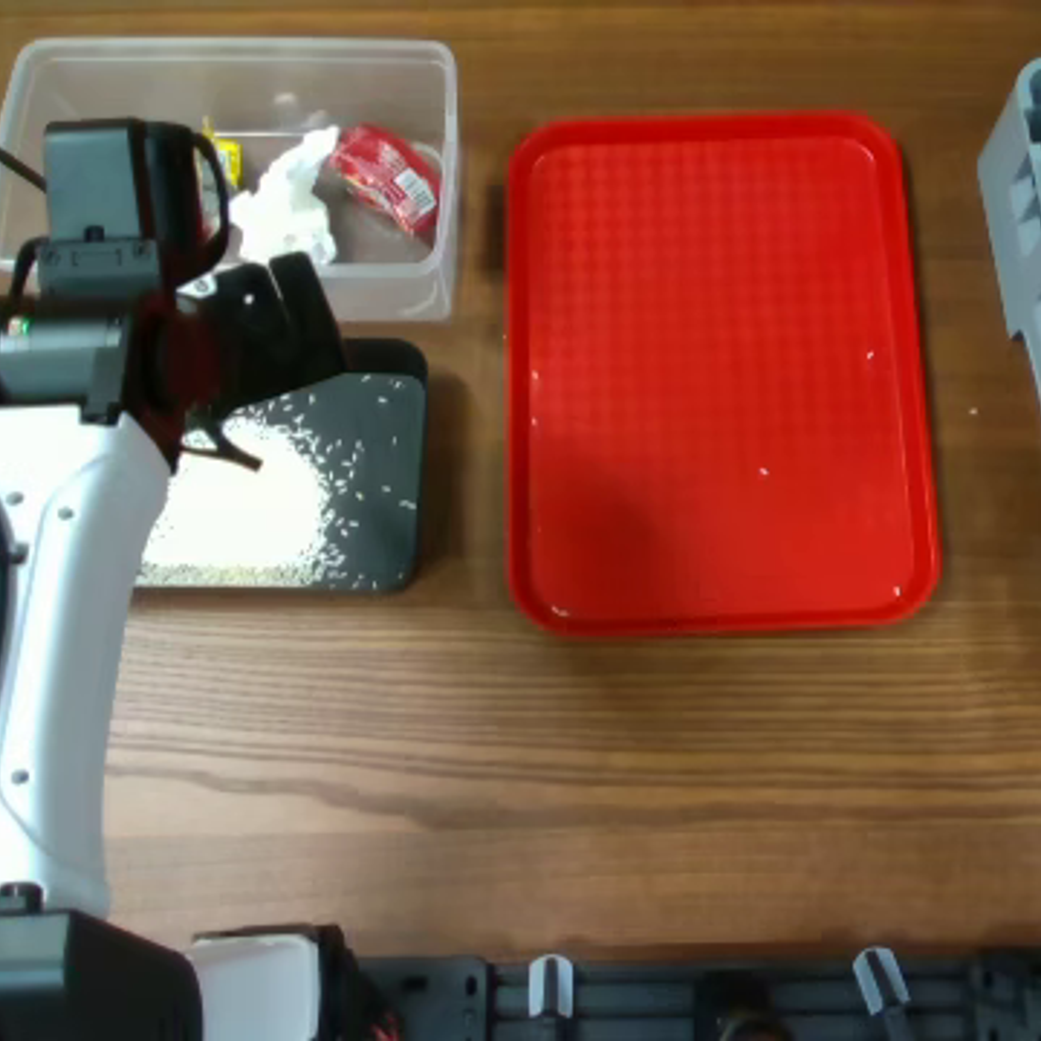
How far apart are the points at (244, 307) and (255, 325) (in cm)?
1.0
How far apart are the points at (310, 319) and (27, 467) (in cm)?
24.9
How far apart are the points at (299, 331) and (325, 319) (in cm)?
1.5
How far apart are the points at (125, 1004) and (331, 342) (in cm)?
37.2
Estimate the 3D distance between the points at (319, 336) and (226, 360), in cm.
8.2
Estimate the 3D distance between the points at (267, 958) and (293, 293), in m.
0.335
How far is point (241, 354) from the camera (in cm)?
65.5
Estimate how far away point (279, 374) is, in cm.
67.3
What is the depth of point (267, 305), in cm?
66.7
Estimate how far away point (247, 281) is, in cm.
66.4
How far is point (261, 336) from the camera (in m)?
0.669
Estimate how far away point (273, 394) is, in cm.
67.4
